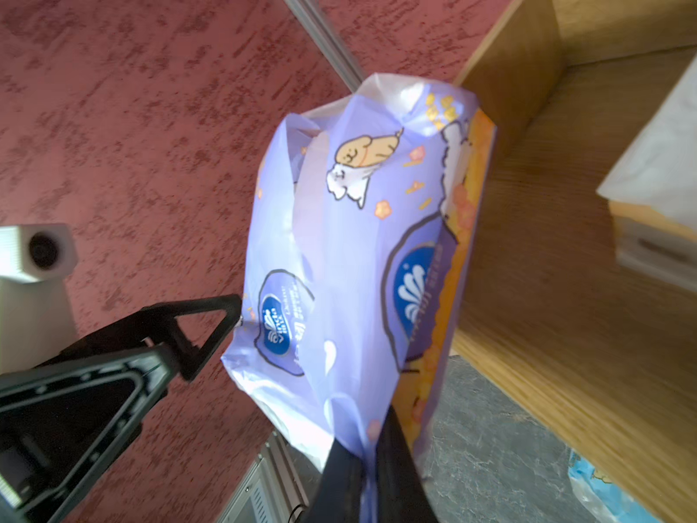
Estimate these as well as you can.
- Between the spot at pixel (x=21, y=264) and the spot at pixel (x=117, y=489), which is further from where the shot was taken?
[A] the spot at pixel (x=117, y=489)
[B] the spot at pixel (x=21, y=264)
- [A] the spot at pixel (x=117, y=489)
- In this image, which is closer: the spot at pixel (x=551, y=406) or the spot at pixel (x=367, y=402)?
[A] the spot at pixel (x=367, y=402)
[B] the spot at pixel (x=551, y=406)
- [A] the spot at pixel (x=367, y=402)
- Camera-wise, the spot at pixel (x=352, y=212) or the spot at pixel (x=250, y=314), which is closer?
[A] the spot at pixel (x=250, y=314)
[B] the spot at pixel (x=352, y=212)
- [B] the spot at pixel (x=352, y=212)
